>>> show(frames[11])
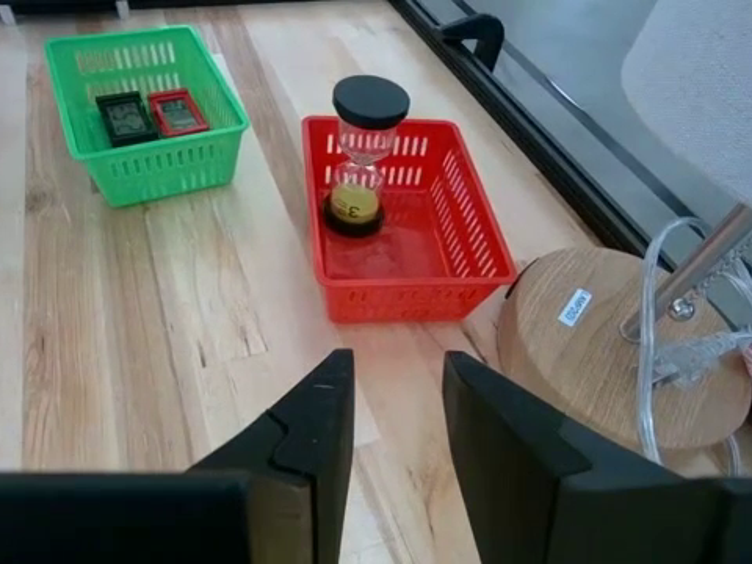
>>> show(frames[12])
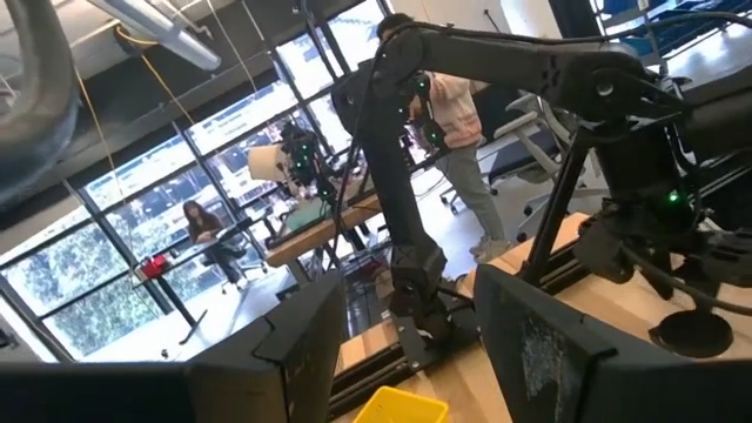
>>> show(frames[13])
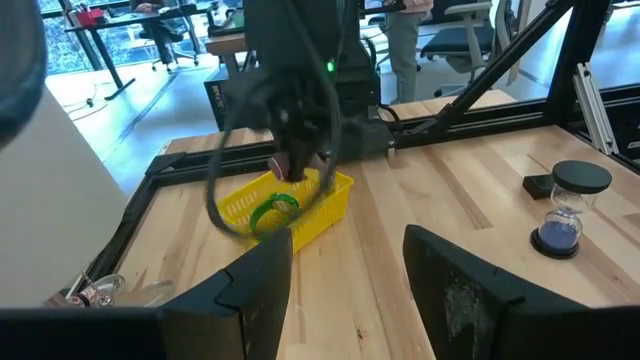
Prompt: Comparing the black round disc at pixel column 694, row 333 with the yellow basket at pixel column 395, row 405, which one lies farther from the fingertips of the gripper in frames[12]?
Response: yellow basket

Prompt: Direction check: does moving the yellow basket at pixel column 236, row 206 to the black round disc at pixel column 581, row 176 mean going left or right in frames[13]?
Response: right

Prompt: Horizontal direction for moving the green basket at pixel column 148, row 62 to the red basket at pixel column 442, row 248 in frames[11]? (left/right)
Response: right

